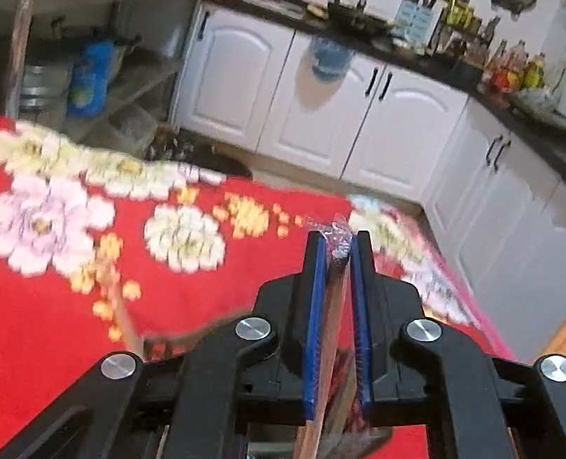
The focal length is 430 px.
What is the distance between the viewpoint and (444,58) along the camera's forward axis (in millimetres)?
1944

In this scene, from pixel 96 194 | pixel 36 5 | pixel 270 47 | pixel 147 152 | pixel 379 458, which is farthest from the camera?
pixel 270 47

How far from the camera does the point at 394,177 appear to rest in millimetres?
1969

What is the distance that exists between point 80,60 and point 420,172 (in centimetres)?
154.6

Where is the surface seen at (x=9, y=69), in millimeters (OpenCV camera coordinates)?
(-489, -246, 606)

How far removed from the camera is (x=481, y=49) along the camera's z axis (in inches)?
77.28

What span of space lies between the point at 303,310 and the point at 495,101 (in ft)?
5.709

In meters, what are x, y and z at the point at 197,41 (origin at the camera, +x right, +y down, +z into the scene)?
(-0.377, -0.774, 1.673)

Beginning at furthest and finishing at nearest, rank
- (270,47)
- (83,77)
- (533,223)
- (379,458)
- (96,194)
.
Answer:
(270,47) → (533,223) → (83,77) → (96,194) → (379,458)

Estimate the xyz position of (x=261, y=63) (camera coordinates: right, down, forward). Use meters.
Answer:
(-0.100, -0.689, 1.709)

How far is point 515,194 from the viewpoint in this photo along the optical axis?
4.104ft

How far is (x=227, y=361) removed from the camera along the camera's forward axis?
0.078 metres

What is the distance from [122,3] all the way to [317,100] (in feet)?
3.192

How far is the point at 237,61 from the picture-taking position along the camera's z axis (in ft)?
5.615

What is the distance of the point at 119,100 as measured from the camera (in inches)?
47.59

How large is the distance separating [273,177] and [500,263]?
1.121 m

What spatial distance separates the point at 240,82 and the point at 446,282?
138.9 centimetres

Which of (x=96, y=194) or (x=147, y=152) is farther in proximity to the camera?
(x=147, y=152)

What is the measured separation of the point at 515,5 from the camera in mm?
1870

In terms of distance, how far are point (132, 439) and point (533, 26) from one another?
2.587 meters

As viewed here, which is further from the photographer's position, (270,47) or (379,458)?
(270,47)

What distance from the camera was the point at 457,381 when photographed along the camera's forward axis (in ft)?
0.221

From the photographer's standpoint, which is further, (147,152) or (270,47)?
(270,47)
